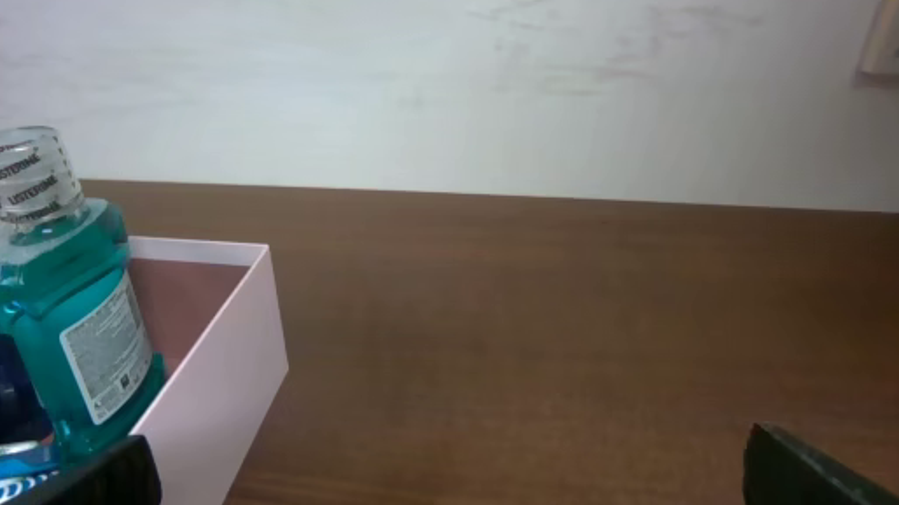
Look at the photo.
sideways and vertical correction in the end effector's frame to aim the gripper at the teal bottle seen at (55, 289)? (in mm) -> Left 160 mm, down 40 mm.
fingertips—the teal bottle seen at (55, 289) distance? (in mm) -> Approximately 217 mm.
